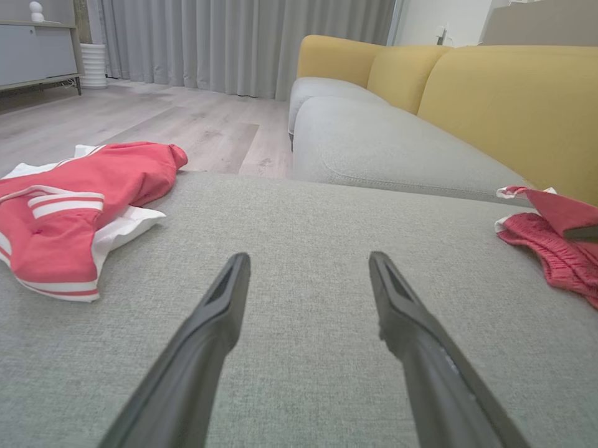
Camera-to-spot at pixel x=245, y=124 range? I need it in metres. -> 2.34 m, roughly.
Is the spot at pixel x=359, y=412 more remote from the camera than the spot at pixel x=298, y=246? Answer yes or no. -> No
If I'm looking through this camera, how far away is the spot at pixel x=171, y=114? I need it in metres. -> Around 2.30 m.
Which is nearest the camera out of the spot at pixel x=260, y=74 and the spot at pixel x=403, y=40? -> Should be the spot at pixel x=403, y=40.
